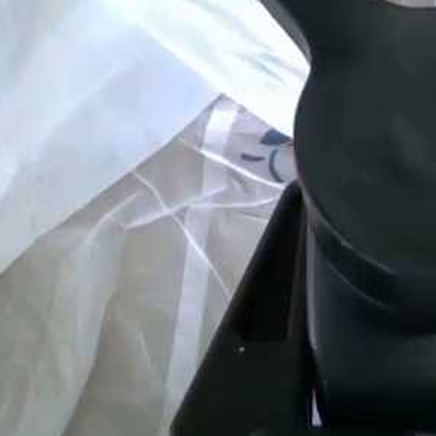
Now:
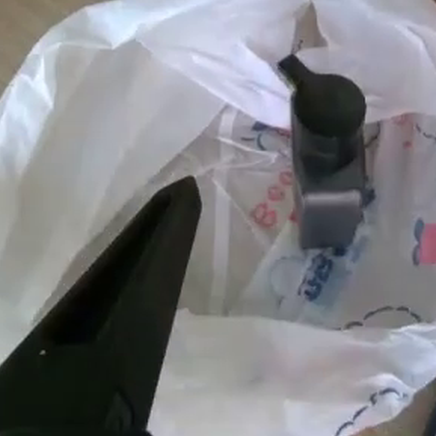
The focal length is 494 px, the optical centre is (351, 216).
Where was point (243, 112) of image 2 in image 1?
[249, 111]
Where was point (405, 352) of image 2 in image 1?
out of view
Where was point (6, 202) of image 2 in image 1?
out of view
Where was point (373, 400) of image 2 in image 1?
out of view
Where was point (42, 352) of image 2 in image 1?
on the gripper
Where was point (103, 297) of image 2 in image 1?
on the gripper
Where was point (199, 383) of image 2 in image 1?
out of view
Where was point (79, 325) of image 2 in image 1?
on the gripper
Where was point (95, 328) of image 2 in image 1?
on the gripper
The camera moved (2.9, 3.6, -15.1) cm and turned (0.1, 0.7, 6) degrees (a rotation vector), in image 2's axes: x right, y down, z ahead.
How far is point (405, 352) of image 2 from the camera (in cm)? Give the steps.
Match in image 1: out of view, so can't triangulate
Depth ≈ 27.2 cm
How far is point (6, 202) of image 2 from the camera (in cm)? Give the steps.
Match in image 1: out of view, so can't triangulate
Depth ≈ 27.2 cm
